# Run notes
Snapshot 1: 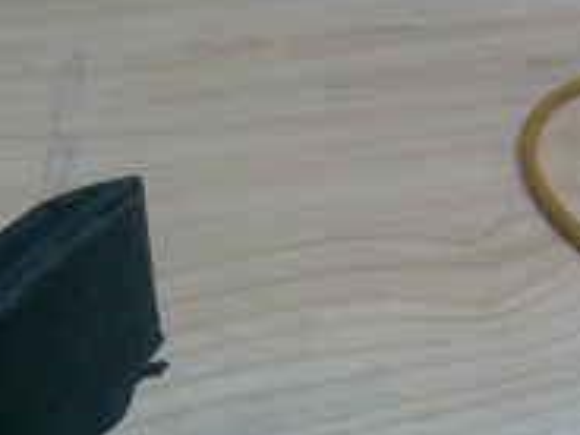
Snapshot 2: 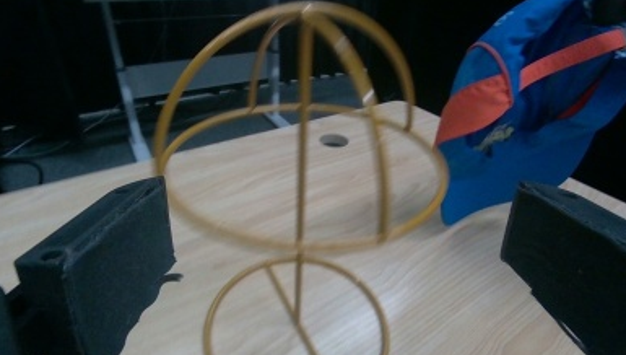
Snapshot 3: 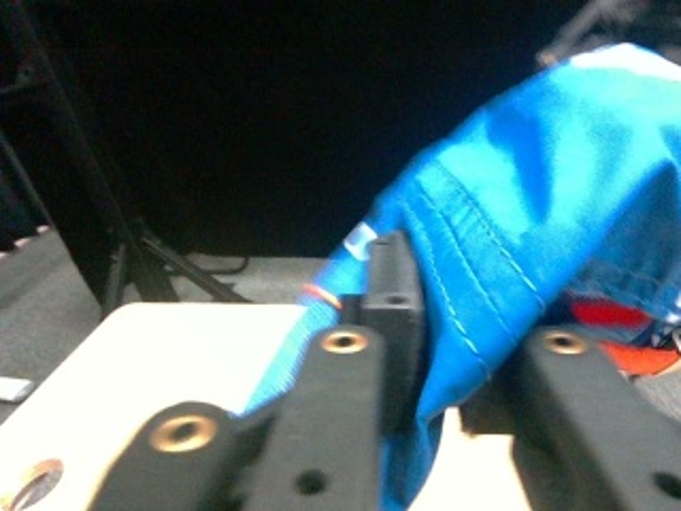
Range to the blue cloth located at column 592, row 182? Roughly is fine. That's 9cm.
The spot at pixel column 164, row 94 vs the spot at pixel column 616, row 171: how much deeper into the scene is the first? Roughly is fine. Just about 131cm.
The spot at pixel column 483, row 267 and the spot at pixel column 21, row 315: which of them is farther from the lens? Farther: the spot at pixel column 21, row 315
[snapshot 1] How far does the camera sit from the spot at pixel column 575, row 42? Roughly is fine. About 31cm from the camera.
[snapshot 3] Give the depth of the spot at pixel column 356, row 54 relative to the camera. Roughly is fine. Roughly 121cm.
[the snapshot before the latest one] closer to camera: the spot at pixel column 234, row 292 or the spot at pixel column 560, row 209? the spot at pixel column 560, row 209
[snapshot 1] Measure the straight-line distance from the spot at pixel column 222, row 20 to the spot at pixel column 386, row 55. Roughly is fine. I'd say 9cm.
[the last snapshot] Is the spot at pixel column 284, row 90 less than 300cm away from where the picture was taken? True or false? true
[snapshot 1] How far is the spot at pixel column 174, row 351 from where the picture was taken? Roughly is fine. The spot at pixel column 174, row 351 sits about 18cm away.
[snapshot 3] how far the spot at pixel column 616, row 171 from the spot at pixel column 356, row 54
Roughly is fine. Around 123cm.
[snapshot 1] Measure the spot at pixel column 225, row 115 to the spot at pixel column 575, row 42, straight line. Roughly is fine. Roughly 17cm in a straight line.
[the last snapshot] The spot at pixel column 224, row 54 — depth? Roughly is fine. Roughly 129cm.
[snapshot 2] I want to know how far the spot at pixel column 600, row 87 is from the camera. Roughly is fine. It's roughly 30cm from the lens.
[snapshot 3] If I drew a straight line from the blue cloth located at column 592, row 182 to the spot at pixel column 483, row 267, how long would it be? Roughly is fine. Just about 3cm.
